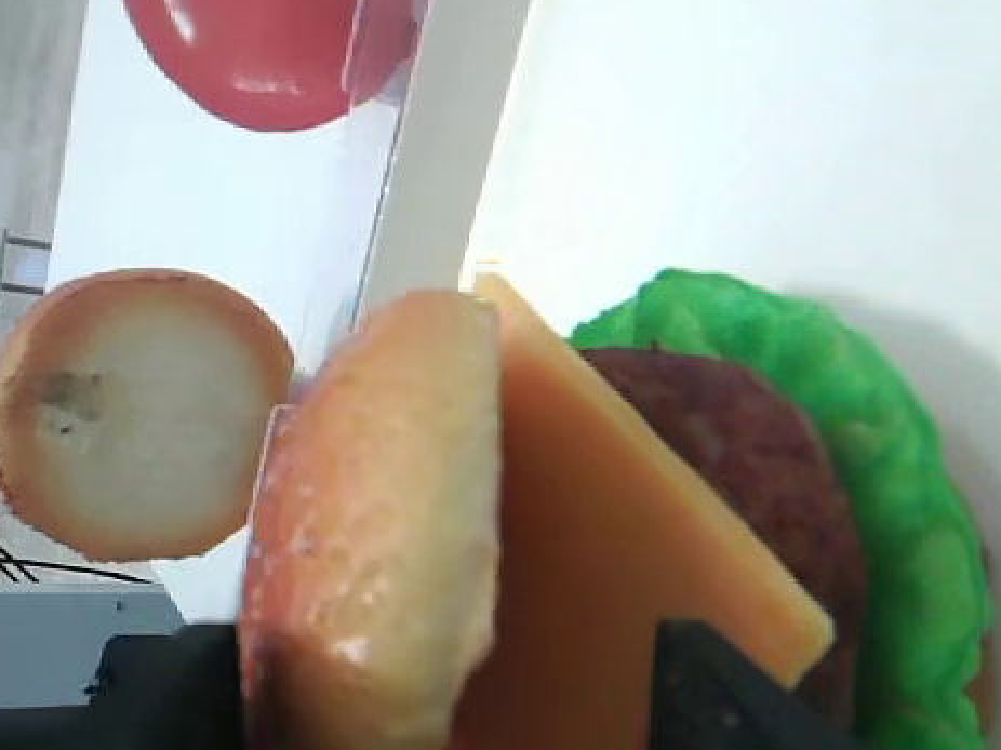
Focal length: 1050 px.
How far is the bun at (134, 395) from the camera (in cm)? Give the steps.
Physical size ≈ 9.0 cm
Endpoints: (82, 553), (175, 274)
Size in the image = √((175 − 82)² + (553 − 274)²) = 294 px
Depth = focal length × physical size ÷ size in the image = 1050 × 9.0 ÷ 294 = 32.1 cm
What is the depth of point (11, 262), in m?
2.848
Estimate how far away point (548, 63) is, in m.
0.260
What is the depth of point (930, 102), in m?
0.174
